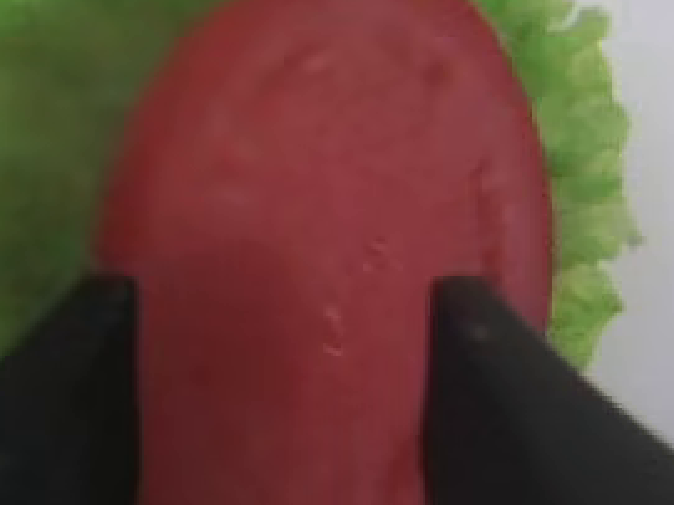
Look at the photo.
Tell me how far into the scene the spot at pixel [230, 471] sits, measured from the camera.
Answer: 13.2 cm.
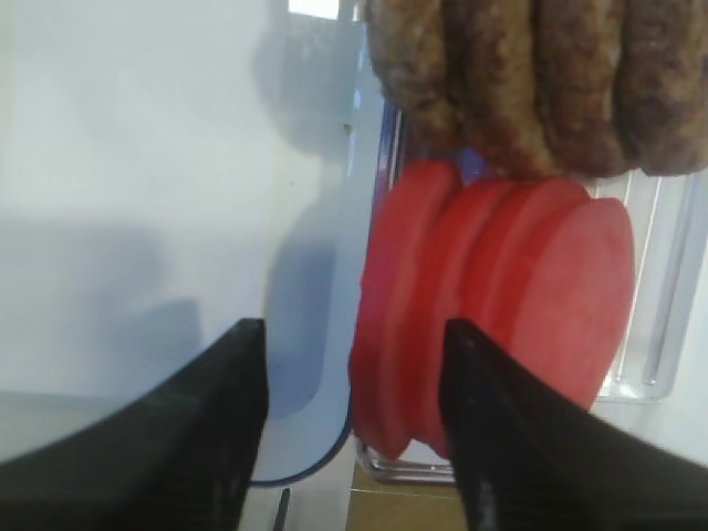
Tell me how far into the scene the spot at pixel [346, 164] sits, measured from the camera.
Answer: 18.4 cm.
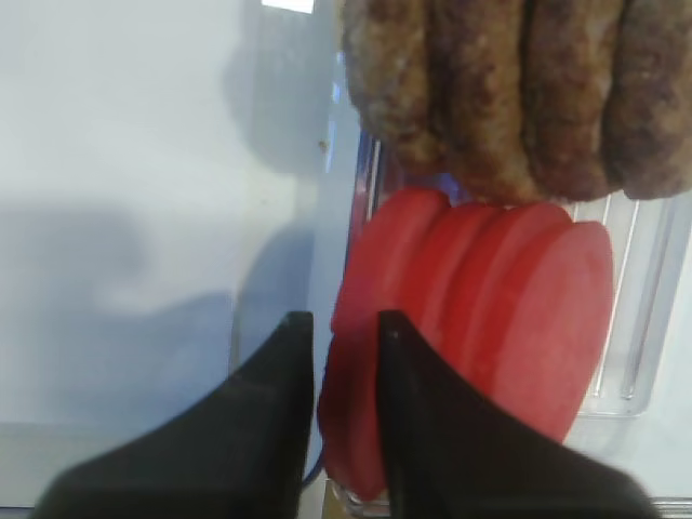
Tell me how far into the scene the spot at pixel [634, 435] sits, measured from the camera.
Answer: 21.2 cm.
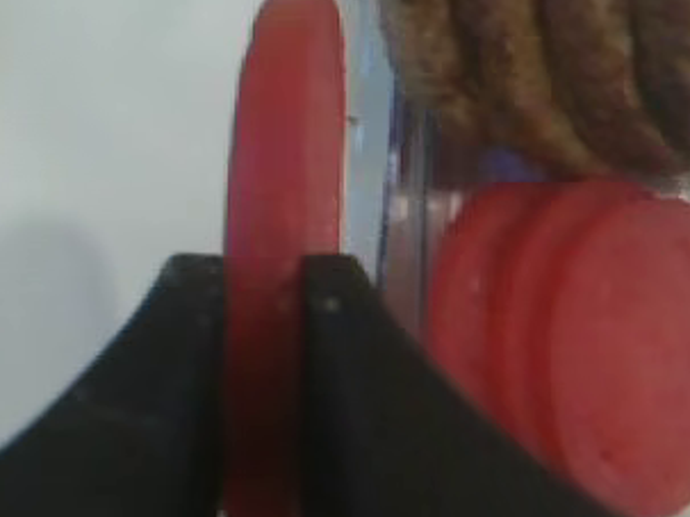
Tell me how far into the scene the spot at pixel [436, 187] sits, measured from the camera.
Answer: 28.4 cm.
